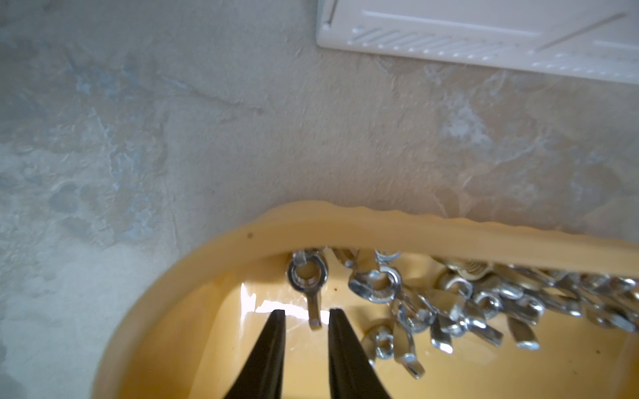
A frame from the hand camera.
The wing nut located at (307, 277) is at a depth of four inches.
